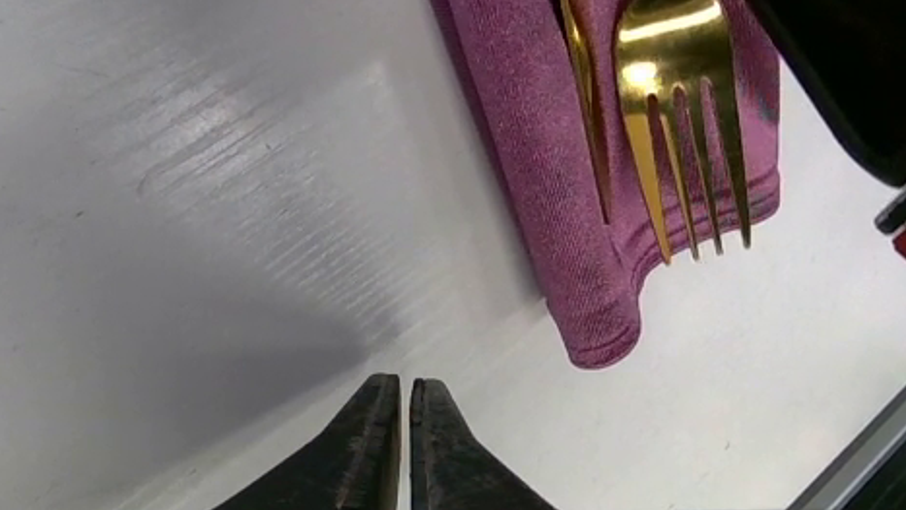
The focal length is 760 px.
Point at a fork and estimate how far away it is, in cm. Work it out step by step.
Position in the image: (672, 37)
Edge pixels: (620, 91), (733, 78)
Span in the image = √((733 − 620)² + (91 − 78)²) = 114 px
Actual span ≈ 2.5 cm
Distance = focal length × actual span / span in the image = 760 × 2.5 / 114 = 16.7 cm
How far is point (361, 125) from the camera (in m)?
0.137
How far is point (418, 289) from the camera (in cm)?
16.0
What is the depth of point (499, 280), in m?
0.172
